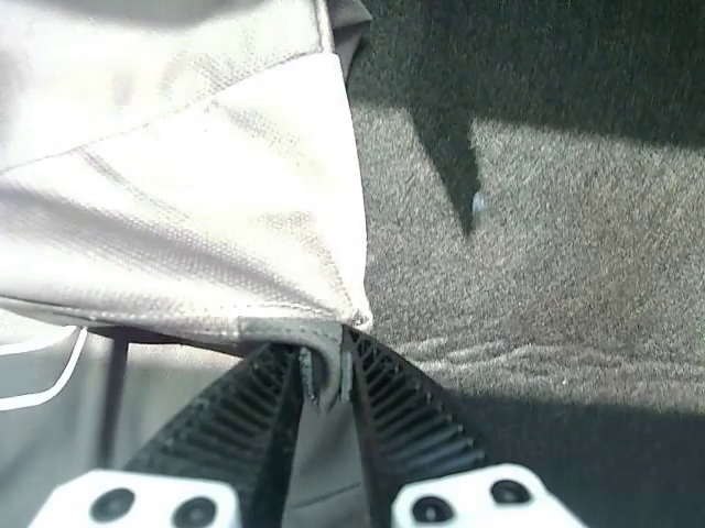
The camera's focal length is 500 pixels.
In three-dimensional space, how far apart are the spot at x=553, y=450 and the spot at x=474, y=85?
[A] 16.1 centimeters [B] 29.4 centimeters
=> [A]
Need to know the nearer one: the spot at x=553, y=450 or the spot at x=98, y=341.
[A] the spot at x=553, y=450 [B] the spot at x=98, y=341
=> [B]
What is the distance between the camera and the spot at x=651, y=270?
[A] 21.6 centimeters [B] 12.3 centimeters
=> [A]
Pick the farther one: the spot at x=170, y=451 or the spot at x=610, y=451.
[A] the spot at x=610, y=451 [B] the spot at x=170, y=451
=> [A]
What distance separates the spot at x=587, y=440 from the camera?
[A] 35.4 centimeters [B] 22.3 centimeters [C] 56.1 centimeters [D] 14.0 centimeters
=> [B]
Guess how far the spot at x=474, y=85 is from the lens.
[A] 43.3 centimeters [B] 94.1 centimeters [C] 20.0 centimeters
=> [C]
